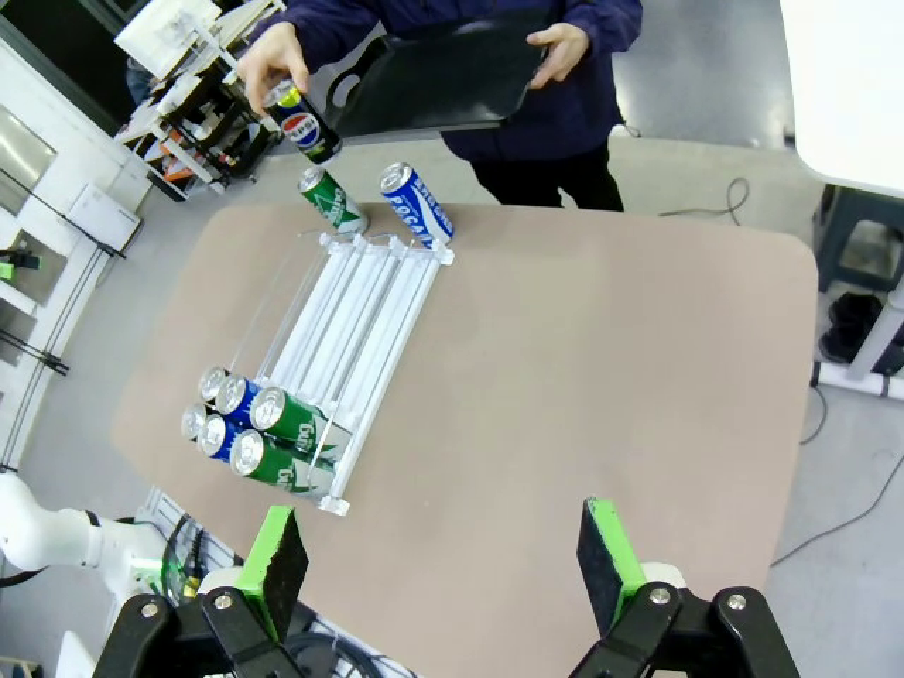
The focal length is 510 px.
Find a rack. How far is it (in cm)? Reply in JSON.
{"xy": [334, 352], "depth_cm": 71.6}
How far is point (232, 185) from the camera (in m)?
3.027
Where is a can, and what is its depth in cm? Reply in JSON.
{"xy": [403, 189], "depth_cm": 62.4}
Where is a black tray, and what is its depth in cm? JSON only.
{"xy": [466, 55], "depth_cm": 57.0}
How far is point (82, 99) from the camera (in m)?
3.166
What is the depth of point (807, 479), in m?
1.107
